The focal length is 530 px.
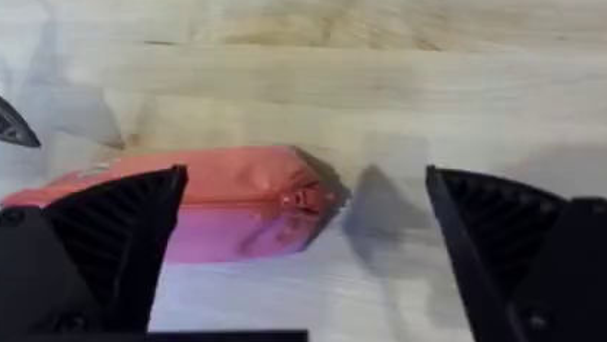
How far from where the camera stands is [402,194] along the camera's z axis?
380mm

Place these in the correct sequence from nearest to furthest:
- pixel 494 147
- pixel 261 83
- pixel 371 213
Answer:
pixel 494 147
pixel 371 213
pixel 261 83

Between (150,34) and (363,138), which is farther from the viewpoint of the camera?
(150,34)

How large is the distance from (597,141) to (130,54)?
370 millimetres

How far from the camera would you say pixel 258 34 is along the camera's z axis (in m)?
0.421

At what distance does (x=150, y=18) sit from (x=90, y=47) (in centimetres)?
6.6

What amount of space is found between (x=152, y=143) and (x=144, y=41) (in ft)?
0.296

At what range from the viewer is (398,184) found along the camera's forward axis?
38.1 cm

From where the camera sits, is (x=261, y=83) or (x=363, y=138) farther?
(x=261, y=83)

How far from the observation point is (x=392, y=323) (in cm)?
38.0

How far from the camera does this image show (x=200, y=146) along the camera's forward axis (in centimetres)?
43.3

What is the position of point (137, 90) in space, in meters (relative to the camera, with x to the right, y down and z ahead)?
(-0.143, -0.069, 0.456)

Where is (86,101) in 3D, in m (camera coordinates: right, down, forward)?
(-0.194, -0.063, 0.473)

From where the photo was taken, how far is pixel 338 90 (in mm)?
398

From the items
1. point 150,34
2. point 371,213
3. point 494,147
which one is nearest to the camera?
point 494,147

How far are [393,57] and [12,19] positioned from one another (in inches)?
14.77

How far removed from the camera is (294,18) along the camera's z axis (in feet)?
1.351

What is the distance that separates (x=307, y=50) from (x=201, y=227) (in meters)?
0.161

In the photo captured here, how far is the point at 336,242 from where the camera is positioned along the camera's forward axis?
394 millimetres

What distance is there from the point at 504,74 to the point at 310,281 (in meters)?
0.201

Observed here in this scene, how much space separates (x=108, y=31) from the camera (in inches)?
18.46

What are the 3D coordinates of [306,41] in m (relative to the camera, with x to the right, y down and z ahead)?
(0.002, -0.101, 0.408)
